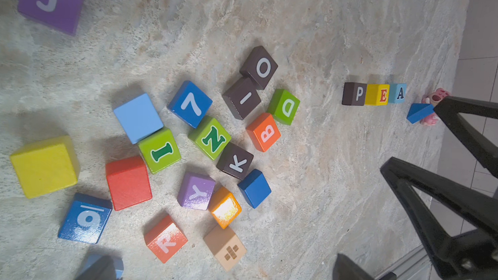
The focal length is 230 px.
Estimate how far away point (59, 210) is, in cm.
17.9
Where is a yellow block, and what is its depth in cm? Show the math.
Pixel: (44, 162)
Edges: (38, 142), (54, 190)
Size in pixels = √((54 - 38)² + (190 - 142)²) = 51 px
Real size ≈ 3.2 cm
Depth = focal length · real size / size in pixels = 230 · 3.2 / 51 = 14.4 cm
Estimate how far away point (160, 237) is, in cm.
20.8
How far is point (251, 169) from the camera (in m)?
0.264
